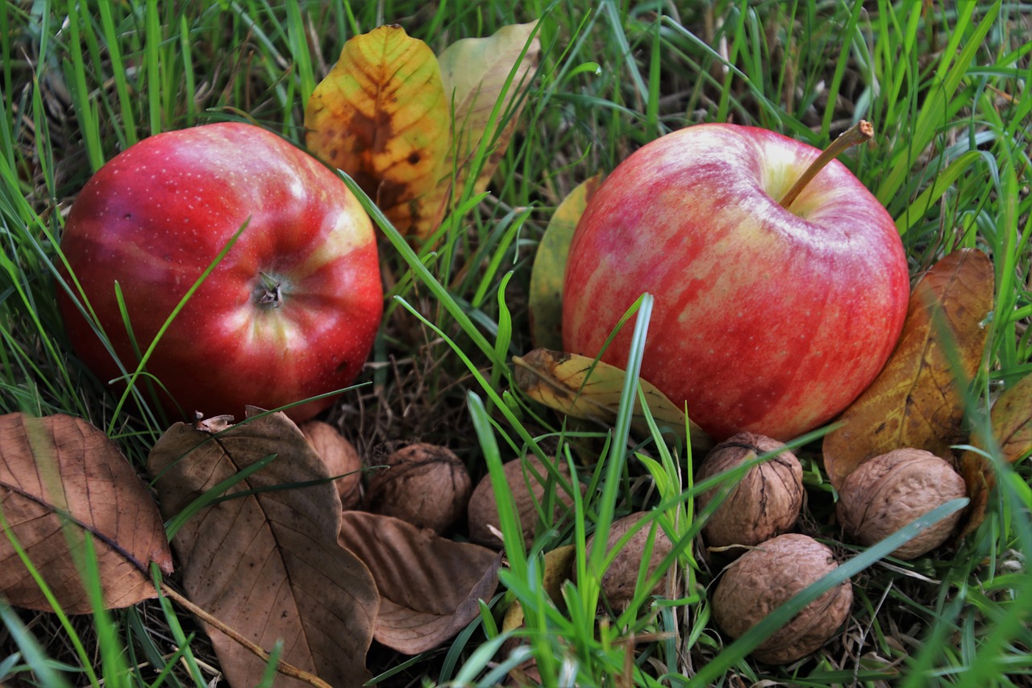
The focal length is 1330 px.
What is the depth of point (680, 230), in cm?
31.3
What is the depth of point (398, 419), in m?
0.361
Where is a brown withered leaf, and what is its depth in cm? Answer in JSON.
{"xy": [268, 550], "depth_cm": 30.8}
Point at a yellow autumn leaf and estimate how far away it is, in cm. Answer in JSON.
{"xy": [921, 371], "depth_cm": 33.1}
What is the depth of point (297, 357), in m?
0.328
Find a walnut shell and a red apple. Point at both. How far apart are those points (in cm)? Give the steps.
Walnut shell: at (774, 590), depth ≈ 29.5 cm
Red apple: at (739, 279), depth ≈ 30.9 cm
Offset in the image plane ≈ 7.0 cm
Depth offset = 30.9 - 29.5 = 1.4 cm
Distance = sqrt(offset in the image plane^2 + depth offset^2) = sqrt(7.0^2 + 1.4^2) = 7.1 cm
